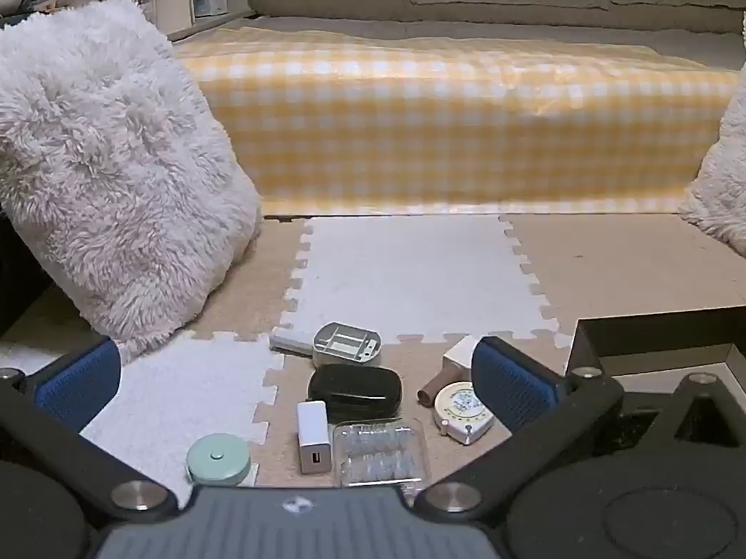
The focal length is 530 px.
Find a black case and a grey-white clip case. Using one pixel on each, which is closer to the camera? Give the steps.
Black case: pixel (355, 392), depth ≈ 41.7 cm
Grey-white clip case: pixel (345, 344), depth ≈ 49.2 cm
Depths: 41.7 < 49.2
Closer: black case
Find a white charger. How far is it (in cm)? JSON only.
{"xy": [313, 436], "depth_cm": 36.9}
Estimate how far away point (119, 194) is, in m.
0.498
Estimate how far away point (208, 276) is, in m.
0.581
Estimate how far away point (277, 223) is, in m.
0.790
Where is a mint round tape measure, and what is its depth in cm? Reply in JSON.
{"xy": [217, 458], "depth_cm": 37.9}
